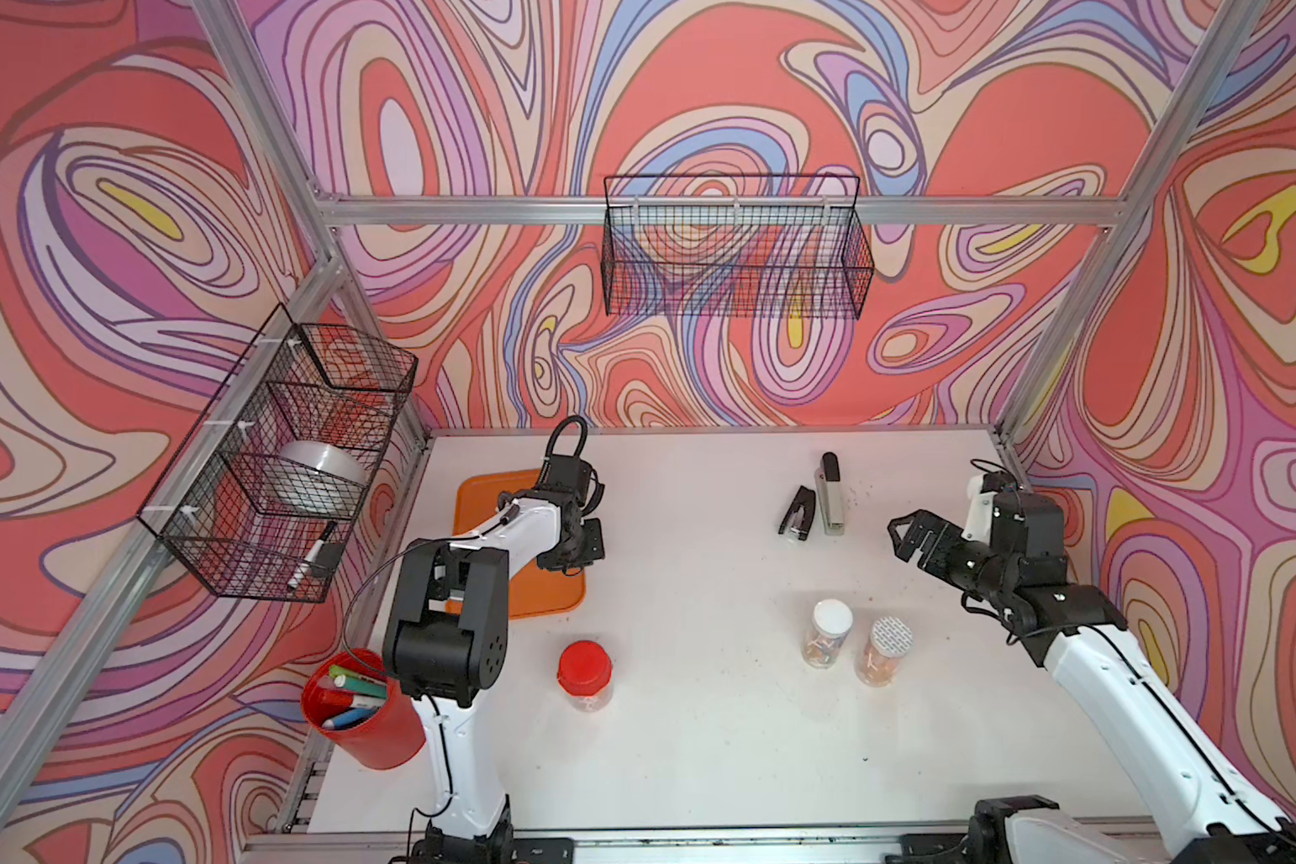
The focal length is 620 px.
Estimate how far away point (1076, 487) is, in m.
1.063
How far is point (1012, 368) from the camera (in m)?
1.168
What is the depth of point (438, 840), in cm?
63.8
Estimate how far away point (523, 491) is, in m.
0.772
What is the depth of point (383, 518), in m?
1.134
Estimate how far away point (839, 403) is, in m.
1.219
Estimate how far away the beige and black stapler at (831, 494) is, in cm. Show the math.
Edge pixels: (825, 452), (837, 536)
True size: about 15.4 cm
Size in pixels = sqrt((837 - 825)^2 + (536 - 452)^2) = 85 px
Distance = focal length * true size / size in pixels = 620 * 15.4 / 85 = 112.3 cm
